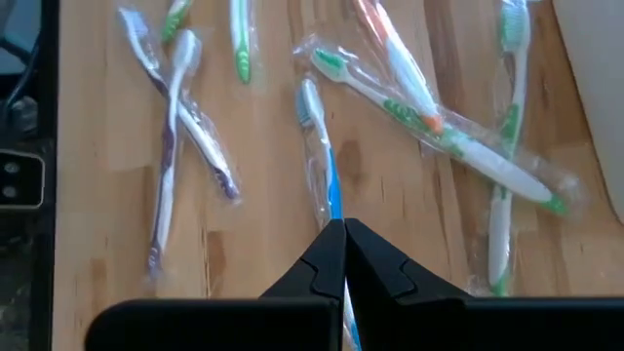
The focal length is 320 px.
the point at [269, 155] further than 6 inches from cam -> yep
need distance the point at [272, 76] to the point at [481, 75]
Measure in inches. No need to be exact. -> 6
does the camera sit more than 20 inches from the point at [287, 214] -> nope
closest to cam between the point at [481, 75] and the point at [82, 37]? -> point at [481, 75]
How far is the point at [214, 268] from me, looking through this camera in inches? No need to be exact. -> 9
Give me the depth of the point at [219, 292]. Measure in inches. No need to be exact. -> 9
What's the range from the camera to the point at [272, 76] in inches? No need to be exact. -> 9
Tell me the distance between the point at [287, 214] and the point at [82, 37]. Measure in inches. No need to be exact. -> 10
